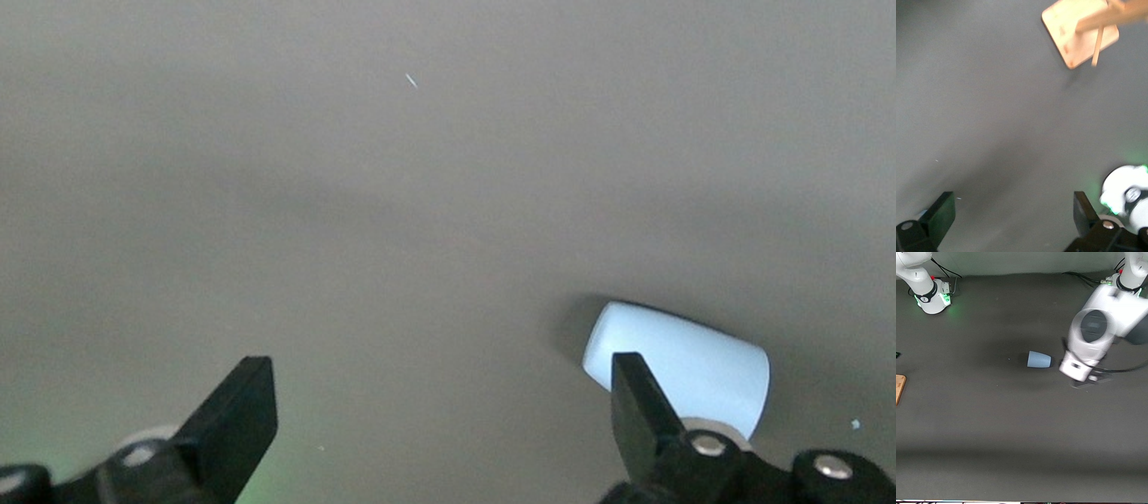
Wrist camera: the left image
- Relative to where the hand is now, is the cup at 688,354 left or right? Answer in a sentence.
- From the hand's current position, the cup at 688,354 is to the right.
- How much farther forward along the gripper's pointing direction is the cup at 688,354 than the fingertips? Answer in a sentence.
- The gripper's remaining advance to be level with the cup at 688,354 is 20.2 cm.
